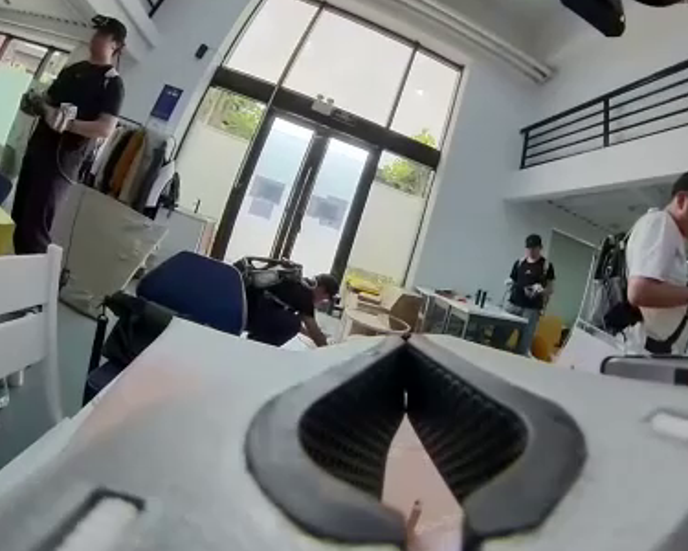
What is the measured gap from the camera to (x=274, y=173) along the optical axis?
3.554 metres

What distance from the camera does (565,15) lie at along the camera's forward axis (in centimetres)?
224.7

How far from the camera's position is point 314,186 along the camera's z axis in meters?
3.666

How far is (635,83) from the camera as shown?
5.068ft

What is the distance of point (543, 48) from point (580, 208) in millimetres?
3004

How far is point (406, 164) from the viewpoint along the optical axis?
12.331 ft

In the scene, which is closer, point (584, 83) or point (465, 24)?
point (584, 83)

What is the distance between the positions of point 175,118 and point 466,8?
4631mm

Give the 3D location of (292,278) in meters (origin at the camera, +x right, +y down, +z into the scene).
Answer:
(-0.374, 0.024, 2.088)

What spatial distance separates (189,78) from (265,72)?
1036 millimetres

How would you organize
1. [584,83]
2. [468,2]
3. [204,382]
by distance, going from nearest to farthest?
[204,382] → [584,83] → [468,2]

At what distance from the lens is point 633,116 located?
1.741 meters

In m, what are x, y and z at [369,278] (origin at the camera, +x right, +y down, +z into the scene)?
(0.357, 0.045, 3.979)

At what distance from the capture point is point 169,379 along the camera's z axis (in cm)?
48.8

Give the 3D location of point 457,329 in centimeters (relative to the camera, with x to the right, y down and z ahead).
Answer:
(104.6, 54.9, 252.6)

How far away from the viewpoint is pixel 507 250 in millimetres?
3868

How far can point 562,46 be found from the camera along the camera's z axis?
8.467 feet

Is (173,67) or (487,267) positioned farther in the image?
(487,267)

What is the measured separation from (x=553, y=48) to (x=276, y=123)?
479.8cm

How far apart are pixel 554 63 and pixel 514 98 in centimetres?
101.2

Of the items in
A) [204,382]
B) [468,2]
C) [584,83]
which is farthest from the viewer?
[468,2]

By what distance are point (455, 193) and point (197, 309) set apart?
356.8 cm
